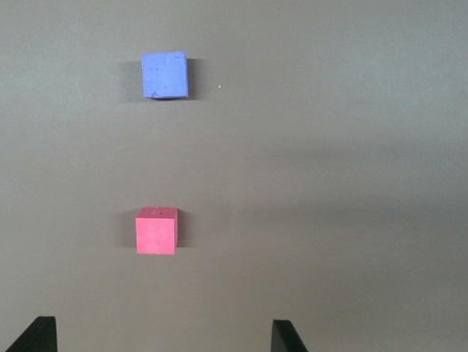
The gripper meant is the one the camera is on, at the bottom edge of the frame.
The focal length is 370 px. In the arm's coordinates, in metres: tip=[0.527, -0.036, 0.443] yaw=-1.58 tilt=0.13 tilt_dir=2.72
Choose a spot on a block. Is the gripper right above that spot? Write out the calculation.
Block: at (164, 68)
Where the gripper would land: (195, 184)
Error right in the image ≈ -0.038 m
Error up in the image ≈ 0.174 m
Image right, in the arm's axes = (cos(yaw), sin(yaw)) = (cos(-1.58), sin(-1.58)) = (-0.009, -1.000)
Image up, in the arm's axes = (-sin(yaw), cos(yaw)) = (1.000, -0.009)
Move = error right × image right + error up × image up = -0.038 × (-0.009, -1.000) + 0.174 × (1.000, -0.009) = (0.174, 0.036) m
New position = tip + move = (0.527, -0.036) + (0.174, 0.036) = (0.701, 0.000) m
Distance to move = √(0.174² + 0.036²) = 0.178 m
Lined up (within 0.02 m)? 0.178 ≥ 0.02, so no
